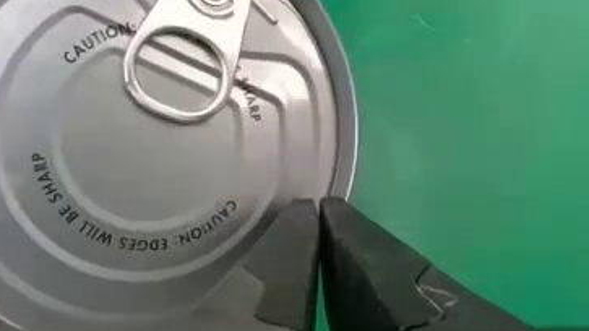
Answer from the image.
the silver-lidded can at (96,107) depth value: 11.0 cm
farther object (the spot at pixel (458,158) | the spot at pixel (122,18)): the spot at pixel (458,158)
measured depth of the spot at pixel (80,236): 10.8 cm
camera range to the spot at pixel (555,221): 13.8 cm
